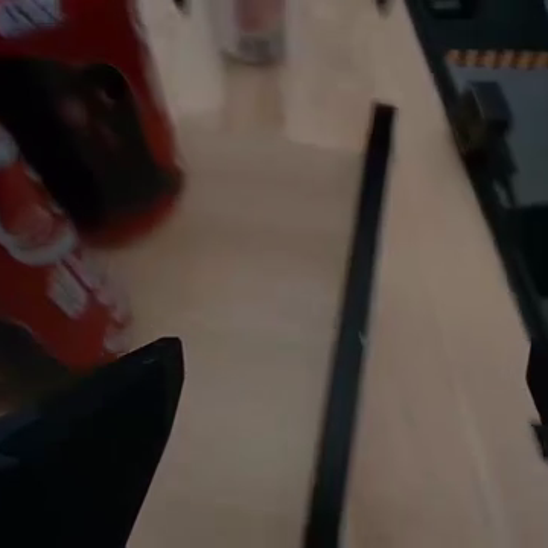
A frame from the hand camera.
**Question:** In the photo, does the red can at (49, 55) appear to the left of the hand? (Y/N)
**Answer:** Y.

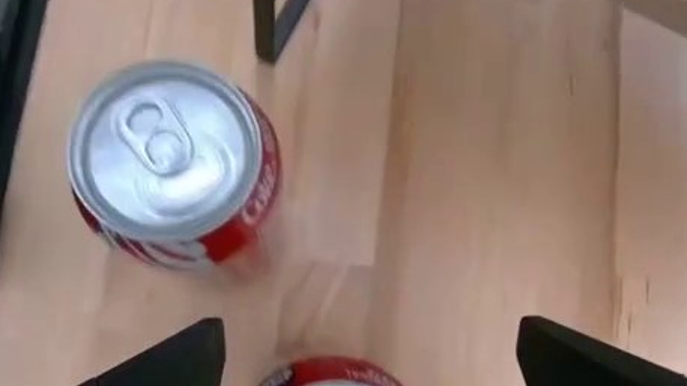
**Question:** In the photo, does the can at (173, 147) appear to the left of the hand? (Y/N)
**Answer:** Y.

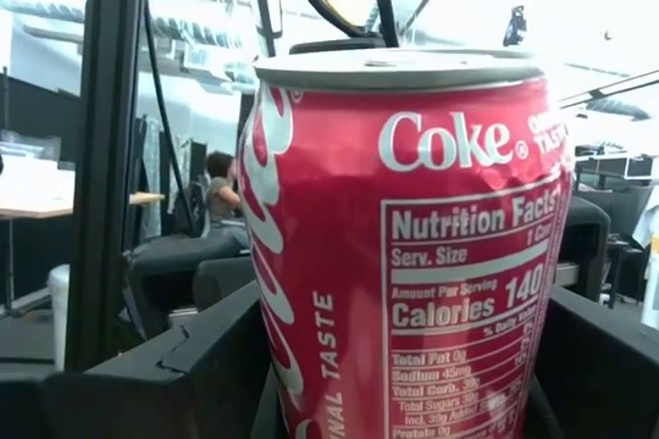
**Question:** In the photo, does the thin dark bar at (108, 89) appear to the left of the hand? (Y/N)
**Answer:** Y.

